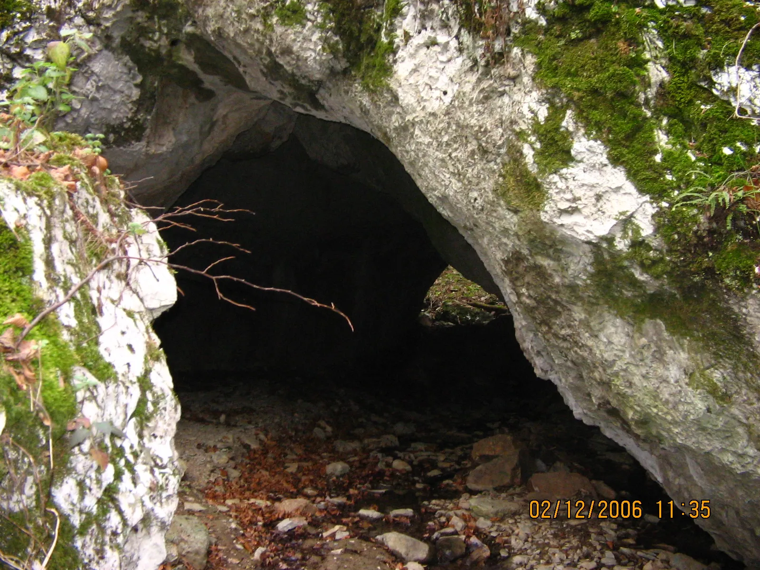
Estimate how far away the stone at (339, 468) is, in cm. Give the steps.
Endpoints: (325, 471), (349, 467)
Actual span ≈ 19.0 cm
Apparent span = √((349 − 325)² + (471 − 467)²) = 24 px
Focal length ≈ 580 px
Distance = focal length × actual span / apparent span = 580 × 19.0 / 24 = 459.2 cm
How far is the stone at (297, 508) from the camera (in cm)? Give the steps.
Endpoints: (273, 508), (316, 507)
Actual span ≈ 27.3 cm
Apparent span = √((316 − 273)² + (508 − 507)²) = 43 px
Distance = focal length × actual span / apparent span = 580 × 27.3 / 43 = 368.2 cm
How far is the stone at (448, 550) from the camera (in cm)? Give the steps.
Endpoints: (435, 546), (466, 546)
Actual span ≈ 18.0 cm
Apparent span = 466 − 435 = 31 px
Distance = focal length × actual span / apparent span = 580 × 18.0 / 31 = 336.8 cm
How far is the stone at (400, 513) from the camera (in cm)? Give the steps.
Endpoints: (389, 512), (414, 512)
Actual span ≈ 16.3 cm
Apparent span = 414 − 389 = 25 px
Distance = focal length × actual span / apparent span = 580 × 16.3 / 25 = 378.2 cm
